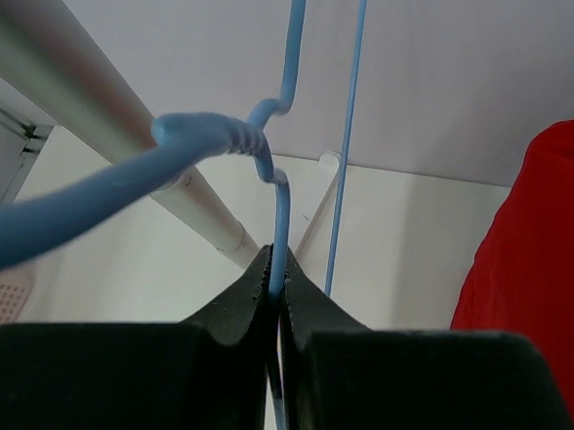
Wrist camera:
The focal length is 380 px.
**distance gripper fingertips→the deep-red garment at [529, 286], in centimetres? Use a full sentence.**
Right now, the deep-red garment is 16.2 centimetres from the gripper tips.

